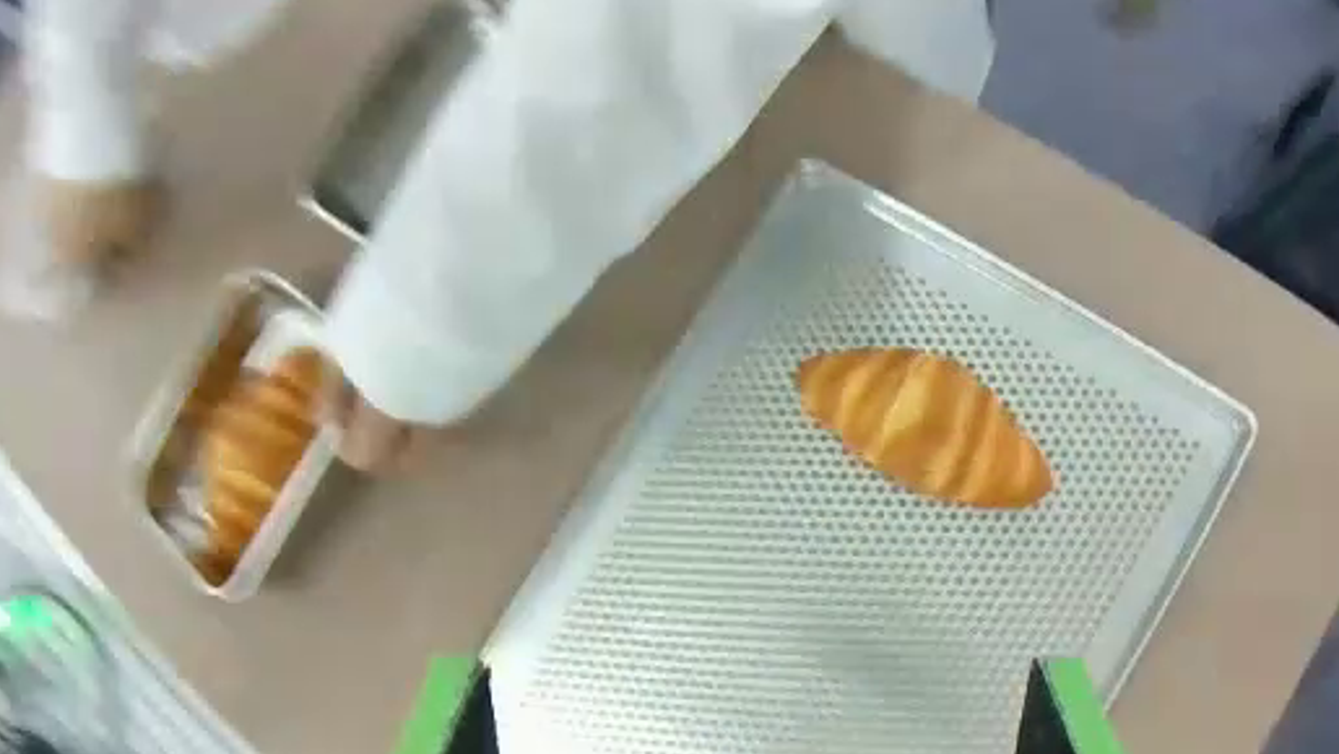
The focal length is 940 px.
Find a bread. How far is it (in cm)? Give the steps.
Pixel: (911, 412)
Opposite edges: (826, 354), (1042, 499)
Size in the image = sqrt((1042 - 826)**2 + (499 - 354)**2) = 260 px
Physical size ~ 13.7 cm
Distance = focal length * physical size / size in the image = 940 * 13.7 / 260 = 49.5 cm
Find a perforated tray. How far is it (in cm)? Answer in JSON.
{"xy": [763, 653], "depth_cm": 50.5}
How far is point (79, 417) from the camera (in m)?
0.602
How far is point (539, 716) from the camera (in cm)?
51.6
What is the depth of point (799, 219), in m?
0.546
